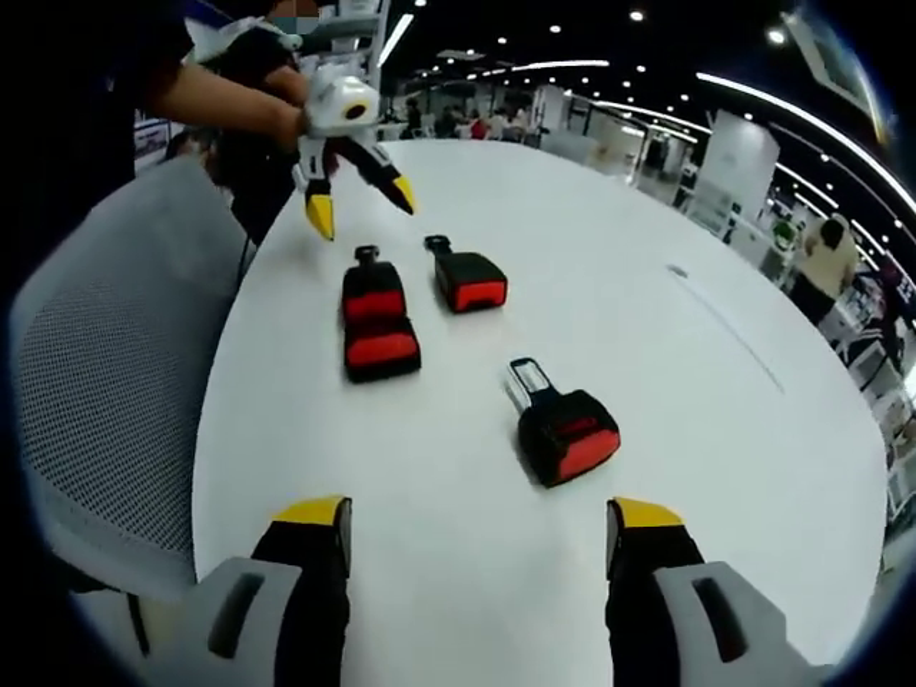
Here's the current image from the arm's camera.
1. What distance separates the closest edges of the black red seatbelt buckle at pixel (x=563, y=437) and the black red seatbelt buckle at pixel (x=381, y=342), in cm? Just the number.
6.6
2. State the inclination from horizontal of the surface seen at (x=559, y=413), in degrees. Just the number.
15
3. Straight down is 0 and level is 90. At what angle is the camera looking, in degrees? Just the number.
46
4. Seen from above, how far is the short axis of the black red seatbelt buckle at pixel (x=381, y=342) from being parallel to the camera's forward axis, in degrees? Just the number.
72
